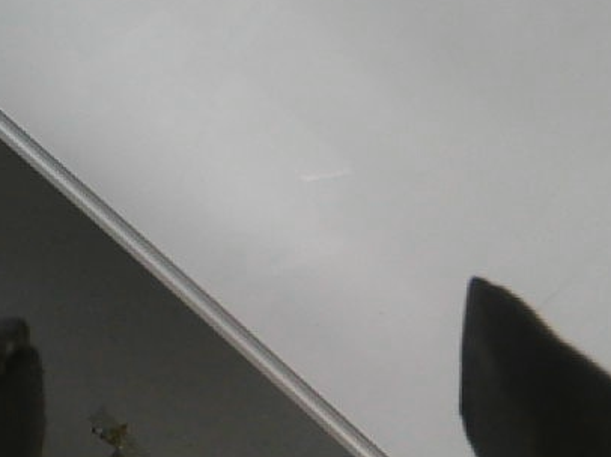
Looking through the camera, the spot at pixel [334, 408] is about 0.456 meters away.
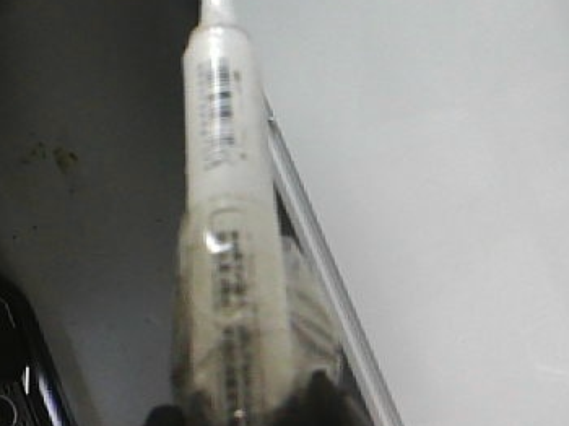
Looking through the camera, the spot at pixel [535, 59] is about 0.347 meters away.
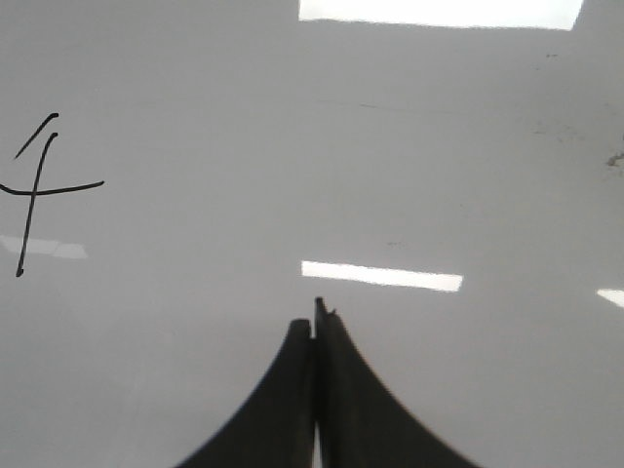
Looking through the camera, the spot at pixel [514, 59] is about 0.345 meters away.
